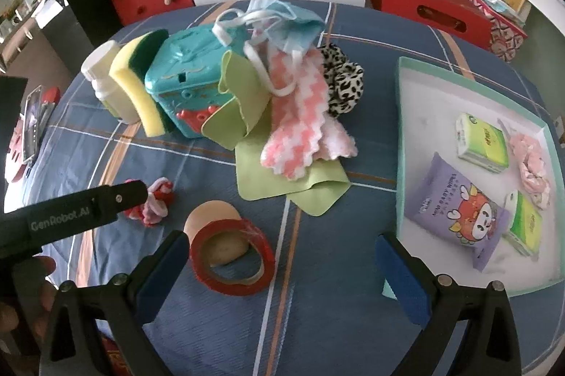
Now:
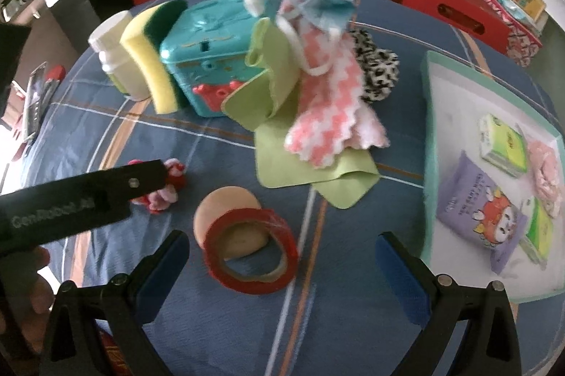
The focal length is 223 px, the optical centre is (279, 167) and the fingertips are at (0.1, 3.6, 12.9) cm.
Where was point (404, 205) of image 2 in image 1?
[376, 210]
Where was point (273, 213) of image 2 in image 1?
[249, 222]
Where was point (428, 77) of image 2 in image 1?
[399, 83]
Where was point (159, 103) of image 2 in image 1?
[148, 127]
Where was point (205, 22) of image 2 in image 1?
[181, 54]
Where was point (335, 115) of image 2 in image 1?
[303, 131]
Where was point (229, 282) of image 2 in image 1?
[215, 285]
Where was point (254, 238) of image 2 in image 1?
[235, 246]
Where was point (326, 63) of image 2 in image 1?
[291, 83]
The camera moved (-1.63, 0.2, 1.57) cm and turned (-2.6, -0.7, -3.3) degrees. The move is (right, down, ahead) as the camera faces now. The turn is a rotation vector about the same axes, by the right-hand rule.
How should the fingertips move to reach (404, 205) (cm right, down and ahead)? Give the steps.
Same point in image 1: (376, 210)
Lens distortion: too large to triangulate
Depth by eye ≈ 14.3 cm
Right of the camera ≈ 9.0 cm
Down from the camera ≈ 2.8 cm
From the fingertips = (right, down, depth) - fingertips = (9.0, 2.8, 14.3) - (0.1, 3.6, 12.9) = (8.9, -0.8, 1.4) cm
Between the fingers? no
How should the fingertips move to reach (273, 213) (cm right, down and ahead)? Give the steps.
Same point in image 1: (249, 222)
Lens distortion: small
With the camera's turn undone = (249, 222) rotated by (2.6, 0.7, 3.3) degrees = (249, 210)
Shift in x = 249 - 273 = -24 px
Pixels from centre = 249 - 279 = -30 px
Depth = (focal length * move right - pixels from centre * move ahead) / shift = (223 * (-1.63) - (-30) * 1.57) / (-24) = (-363.49 - (-47.1)) / (-24) = -316.39 / (-24) = 13.2 cm
Right of the camera = (x - centre x) * depth / focal length = (273 - 279) * 13.2 / 223 = -0.4 cm
Down from the camera = (y - centre y) * depth / focal length = (213 - 167) * 13.2 / 223 = 2.7 cm
From the fingertips = (right, down, depth) - fingertips = (-0.4, 2.7, 13.2) - (0.1, 3.6, 12.9) = (-0.5, -0.9, 0.3) cm
Between the fingers? yes
